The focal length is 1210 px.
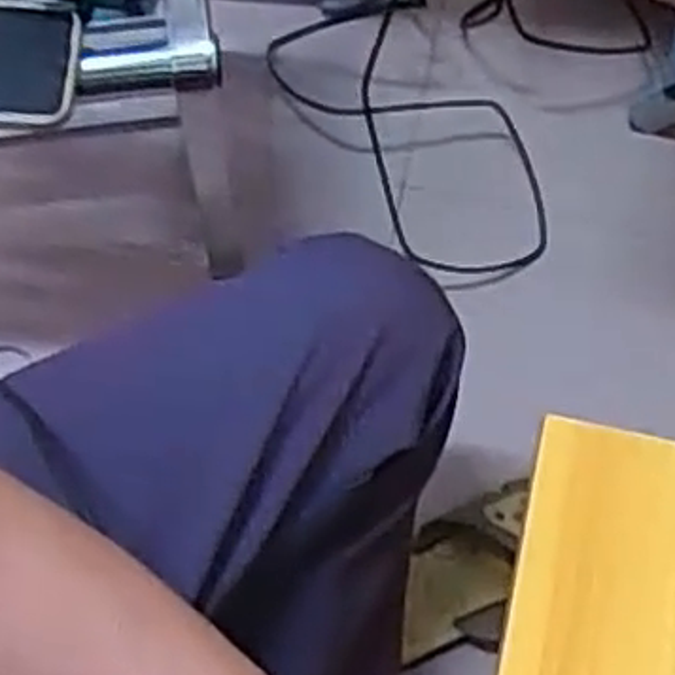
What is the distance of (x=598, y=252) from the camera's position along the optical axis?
1036mm

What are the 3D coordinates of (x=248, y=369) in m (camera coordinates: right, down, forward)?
(-0.045, 0.016, 0.610)

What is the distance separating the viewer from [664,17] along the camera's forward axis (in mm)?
999

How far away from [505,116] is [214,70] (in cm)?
37.9

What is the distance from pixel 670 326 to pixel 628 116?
7.06 inches

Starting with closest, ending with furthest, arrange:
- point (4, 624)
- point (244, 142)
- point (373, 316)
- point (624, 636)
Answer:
point (4, 624)
point (624, 636)
point (373, 316)
point (244, 142)

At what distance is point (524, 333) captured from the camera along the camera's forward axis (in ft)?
3.39

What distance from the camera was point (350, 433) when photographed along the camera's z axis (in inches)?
24.34

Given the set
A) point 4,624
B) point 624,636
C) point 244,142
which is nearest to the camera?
point 4,624

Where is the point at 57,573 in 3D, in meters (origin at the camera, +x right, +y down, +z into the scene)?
(-0.085, 0.072, 0.365)

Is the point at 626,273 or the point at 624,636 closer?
the point at 624,636

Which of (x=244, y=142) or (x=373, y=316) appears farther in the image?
(x=244, y=142)

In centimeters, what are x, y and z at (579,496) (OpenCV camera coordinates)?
(9.1, 6.0, 45.0)

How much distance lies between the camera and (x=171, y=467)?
1.969ft

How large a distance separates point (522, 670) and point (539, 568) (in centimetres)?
3.8

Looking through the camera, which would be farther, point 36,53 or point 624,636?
point 36,53

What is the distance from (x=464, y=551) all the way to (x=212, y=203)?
339mm

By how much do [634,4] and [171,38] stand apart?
0.47 meters

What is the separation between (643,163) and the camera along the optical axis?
1037 millimetres

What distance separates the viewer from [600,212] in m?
1.04

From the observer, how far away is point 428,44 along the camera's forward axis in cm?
102.3

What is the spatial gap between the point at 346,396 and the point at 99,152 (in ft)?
1.40

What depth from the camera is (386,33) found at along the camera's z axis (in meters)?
1.02
